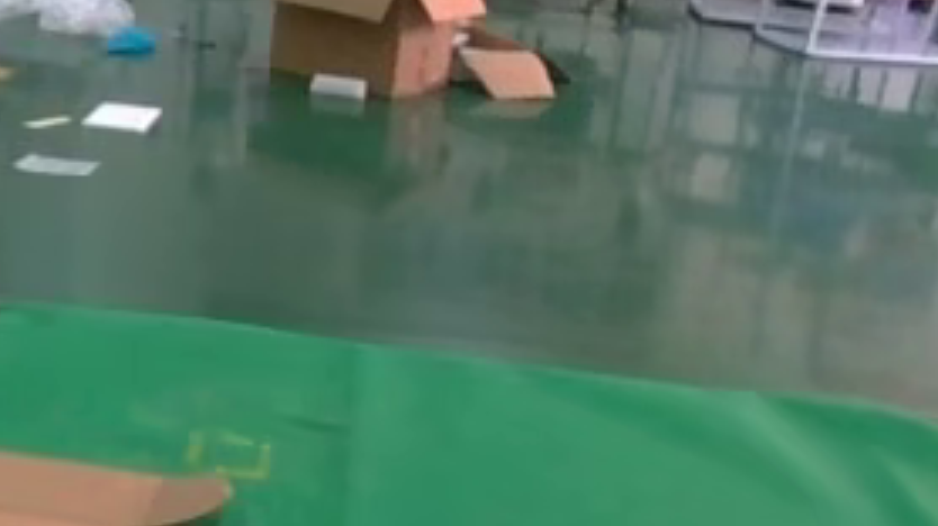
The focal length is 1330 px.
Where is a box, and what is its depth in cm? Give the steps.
Pixel: (372, 25)
Edge pixels: (276, 17), (454, 36)
Apparent span = sqrt((454 - 276)^2 + (36 - 17)^2) = 179 px
Real span: about 56.2 cm
Distance from the camera = focal length * real span / apparent span = 1330 * 56.2 / 179 = 417.6 cm
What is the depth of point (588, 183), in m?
3.54
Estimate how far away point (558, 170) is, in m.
3.61
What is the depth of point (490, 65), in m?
4.25
